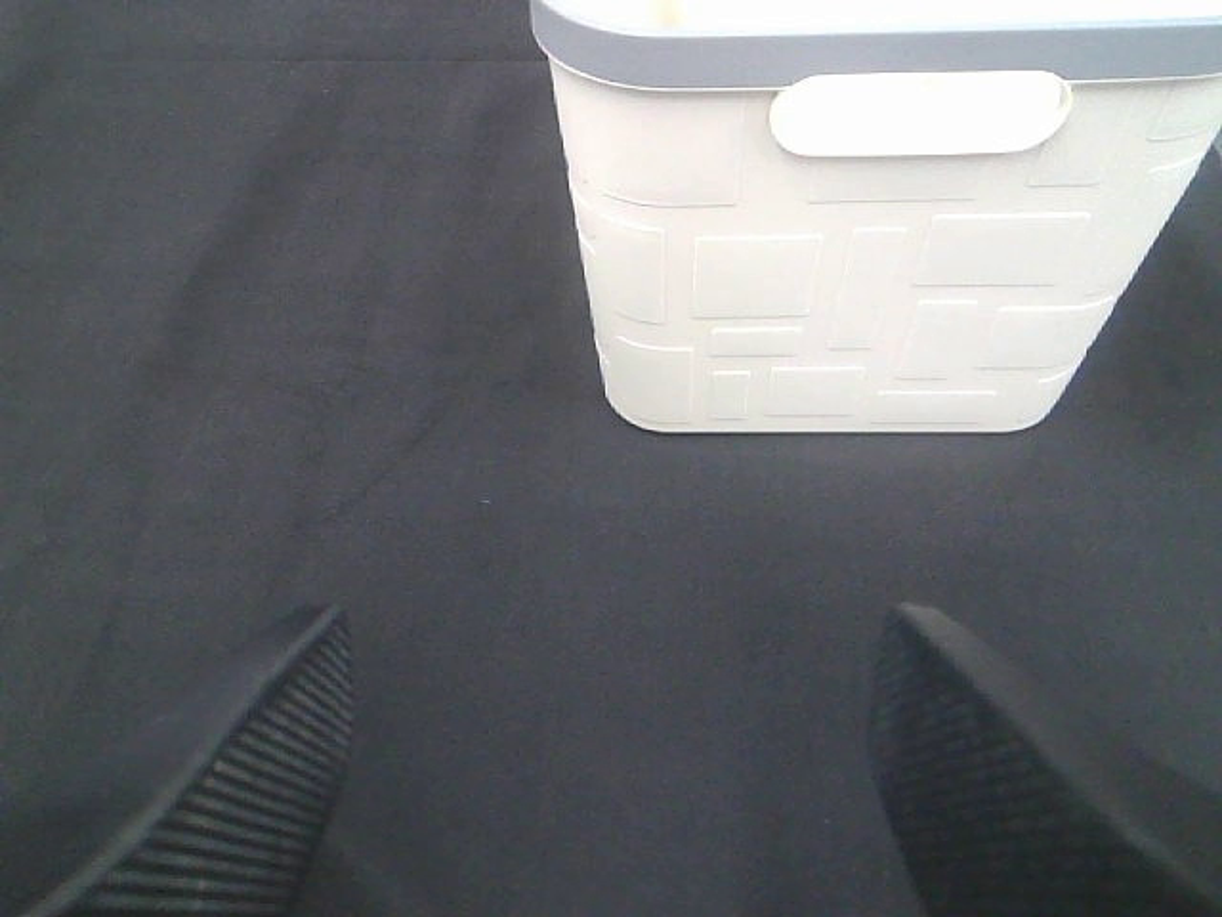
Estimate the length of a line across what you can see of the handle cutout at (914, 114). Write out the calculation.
True size ~ 9.7 cm
Opposite edges: (770, 117), (1069, 112)
Apparent size = sqrt((1069 - 770)**2 + (117 - 112)**2) = 299 px
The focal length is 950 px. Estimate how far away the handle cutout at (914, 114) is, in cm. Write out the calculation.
Depth = focal length * true size / apparent size = 950 * 9.7 / 299 = 30.8 cm
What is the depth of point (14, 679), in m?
0.41
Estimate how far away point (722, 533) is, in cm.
44.4
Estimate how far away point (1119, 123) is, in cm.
32.1
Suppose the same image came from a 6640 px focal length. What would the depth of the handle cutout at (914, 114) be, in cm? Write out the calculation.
Depth = focal length * true size / apparent size = 6640 * 9.7 / 299 = 215.4 cm
